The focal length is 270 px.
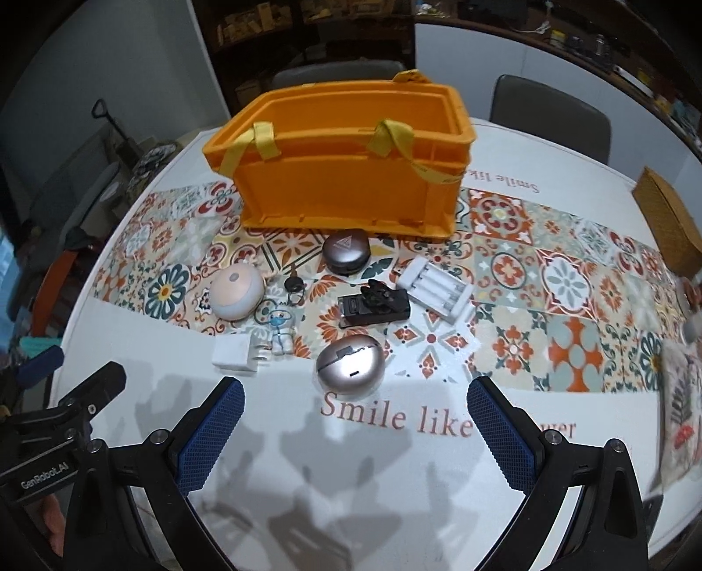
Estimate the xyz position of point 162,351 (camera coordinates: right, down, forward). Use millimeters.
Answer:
(-252, 64, 287)

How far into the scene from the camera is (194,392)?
260 millimetres

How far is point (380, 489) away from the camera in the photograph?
202mm

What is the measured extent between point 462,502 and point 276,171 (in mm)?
385

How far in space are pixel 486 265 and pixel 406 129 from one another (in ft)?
0.61

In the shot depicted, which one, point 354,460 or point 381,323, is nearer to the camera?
point 354,460

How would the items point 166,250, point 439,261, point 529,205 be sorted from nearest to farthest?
point 439,261, point 529,205, point 166,250

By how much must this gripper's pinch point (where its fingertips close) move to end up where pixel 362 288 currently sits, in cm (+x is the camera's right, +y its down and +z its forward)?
(0.6, -5.0, 12.7)

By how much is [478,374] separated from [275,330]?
0.21 metres

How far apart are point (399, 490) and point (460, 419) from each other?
8.8 centimetres

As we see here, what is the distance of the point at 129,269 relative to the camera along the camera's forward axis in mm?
371

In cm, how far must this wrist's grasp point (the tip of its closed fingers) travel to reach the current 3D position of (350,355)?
10.5

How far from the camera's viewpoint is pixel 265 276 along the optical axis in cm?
30.4

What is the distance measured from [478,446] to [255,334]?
26.0cm

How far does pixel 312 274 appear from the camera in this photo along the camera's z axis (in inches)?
12.43

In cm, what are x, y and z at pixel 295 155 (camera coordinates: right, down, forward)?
(-6.1, -14.9, 24.0)

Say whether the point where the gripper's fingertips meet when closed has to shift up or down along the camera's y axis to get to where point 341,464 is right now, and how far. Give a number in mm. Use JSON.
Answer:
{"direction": "down", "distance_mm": 112}

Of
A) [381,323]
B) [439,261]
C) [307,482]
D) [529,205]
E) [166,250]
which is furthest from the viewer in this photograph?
[166,250]

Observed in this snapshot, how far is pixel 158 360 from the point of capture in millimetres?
282

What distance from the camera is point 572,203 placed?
1.130 feet

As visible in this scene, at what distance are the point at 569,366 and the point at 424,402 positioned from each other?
0.584 feet

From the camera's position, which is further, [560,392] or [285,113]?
[285,113]

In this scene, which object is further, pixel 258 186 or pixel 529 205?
pixel 529 205

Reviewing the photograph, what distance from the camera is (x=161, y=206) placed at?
448mm

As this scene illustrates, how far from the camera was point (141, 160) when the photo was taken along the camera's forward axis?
964 mm

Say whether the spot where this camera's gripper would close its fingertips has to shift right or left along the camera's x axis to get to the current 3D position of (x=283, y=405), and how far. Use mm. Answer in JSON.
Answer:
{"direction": "left", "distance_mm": 72}

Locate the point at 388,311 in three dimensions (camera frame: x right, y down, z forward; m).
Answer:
(0.032, 0.008, 0.257)
